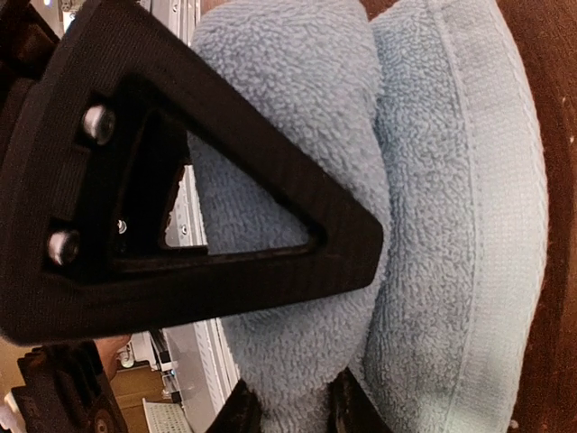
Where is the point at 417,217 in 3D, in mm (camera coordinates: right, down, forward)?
(30, 1, 70)

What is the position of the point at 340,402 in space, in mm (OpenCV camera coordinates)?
(12, 49, 70)

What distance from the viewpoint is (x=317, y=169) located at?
61 mm

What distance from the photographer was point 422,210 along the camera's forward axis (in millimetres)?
69

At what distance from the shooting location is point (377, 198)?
68 mm

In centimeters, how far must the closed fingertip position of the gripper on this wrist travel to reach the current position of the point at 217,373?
22.4

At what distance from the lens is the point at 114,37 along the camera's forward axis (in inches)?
1.61

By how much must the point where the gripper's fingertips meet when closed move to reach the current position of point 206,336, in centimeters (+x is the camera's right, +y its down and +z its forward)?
(-9.0, 6.9, 19.5)

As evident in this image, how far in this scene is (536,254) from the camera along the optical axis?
0.169 feet

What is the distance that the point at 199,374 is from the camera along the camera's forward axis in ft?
1.179

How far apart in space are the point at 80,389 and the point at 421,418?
0.107 metres

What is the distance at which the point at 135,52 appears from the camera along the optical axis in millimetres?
44

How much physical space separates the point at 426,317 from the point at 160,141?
10.1 centimetres

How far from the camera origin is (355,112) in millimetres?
65

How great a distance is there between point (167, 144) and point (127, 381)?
2.954m

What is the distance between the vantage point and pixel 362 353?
80 mm

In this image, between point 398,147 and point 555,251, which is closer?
point 555,251

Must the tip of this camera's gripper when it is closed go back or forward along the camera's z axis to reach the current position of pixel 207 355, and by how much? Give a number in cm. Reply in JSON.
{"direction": "forward", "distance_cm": 20.4}

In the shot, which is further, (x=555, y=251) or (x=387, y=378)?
(x=387, y=378)

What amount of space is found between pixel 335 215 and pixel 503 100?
0.046 meters

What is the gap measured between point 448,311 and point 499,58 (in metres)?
0.061

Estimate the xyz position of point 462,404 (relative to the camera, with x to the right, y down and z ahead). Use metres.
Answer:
(0.046, 0.052, 0.063)

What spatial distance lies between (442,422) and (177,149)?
12.4cm

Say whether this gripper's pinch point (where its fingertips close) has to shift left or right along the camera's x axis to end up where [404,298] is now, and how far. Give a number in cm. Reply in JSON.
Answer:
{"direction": "right", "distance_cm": 2.7}
